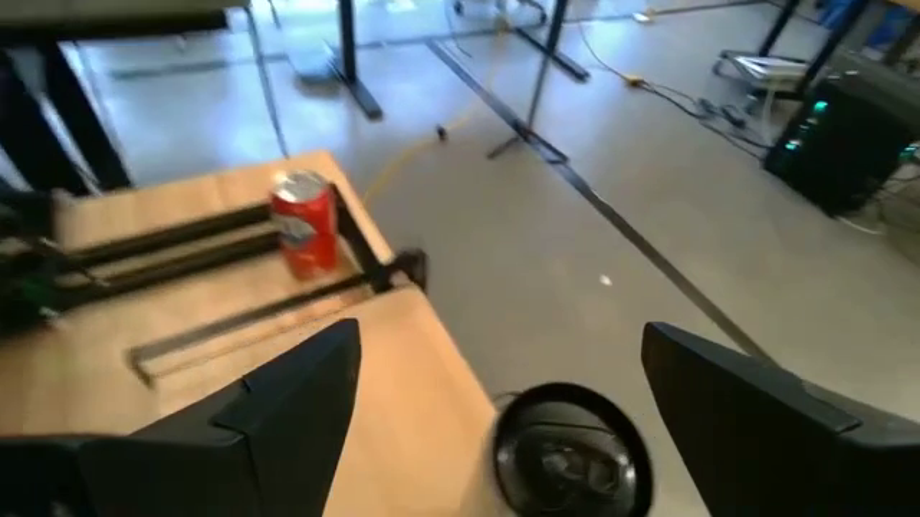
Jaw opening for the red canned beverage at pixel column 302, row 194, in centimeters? 5.9 cm
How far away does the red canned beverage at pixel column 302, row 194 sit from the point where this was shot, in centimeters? 48.2 cm
